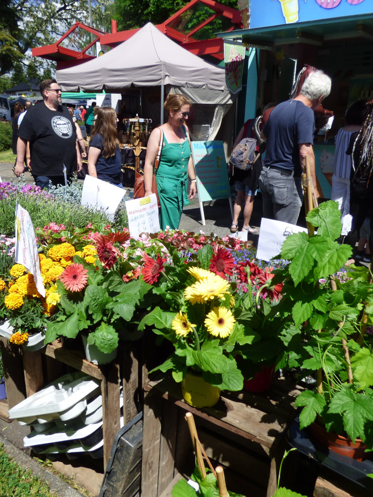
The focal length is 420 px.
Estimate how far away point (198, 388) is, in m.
1.44
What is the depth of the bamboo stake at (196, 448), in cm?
108.1
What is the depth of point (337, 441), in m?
1.18
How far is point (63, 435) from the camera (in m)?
1.97
